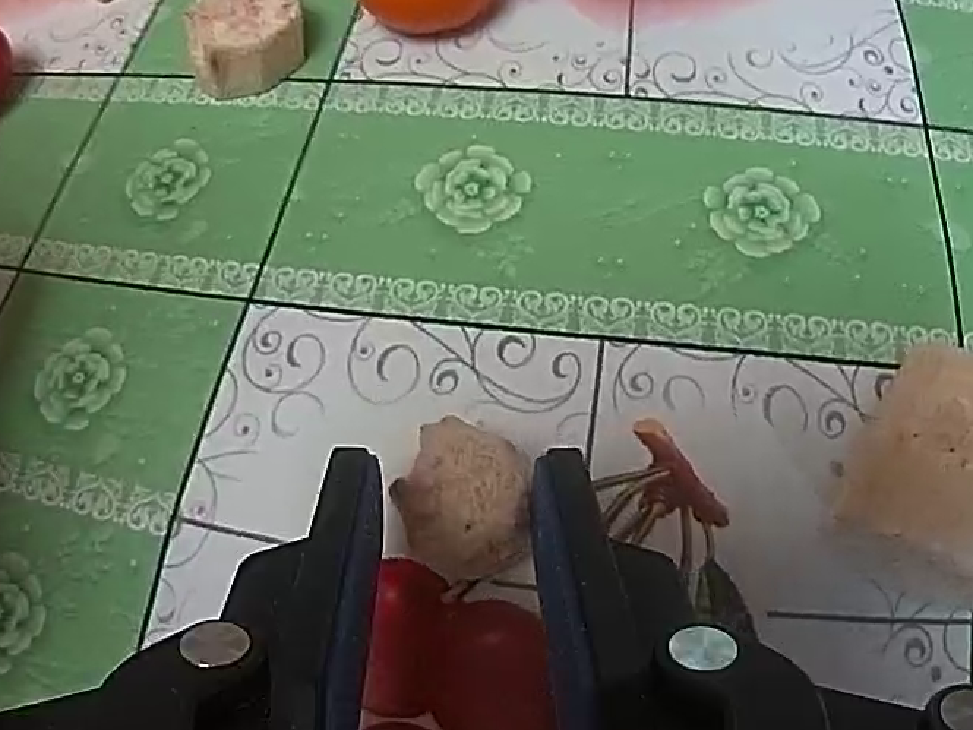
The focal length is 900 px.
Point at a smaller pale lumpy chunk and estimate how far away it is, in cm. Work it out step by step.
Location: (460, 492)
Opposite edges: (432, 569), (500, 434)
Size in pixels = √((500 − 432)² + (569 − 434)²) = 151 px
True size ≈ 2.4 cm
Depth = focal length × true size ÷ size in pixels = 900 × 2.4 ÷ 151 = 14.3 cm
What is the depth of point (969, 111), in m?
0.177
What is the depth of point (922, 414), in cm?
11.2
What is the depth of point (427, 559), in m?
0.136
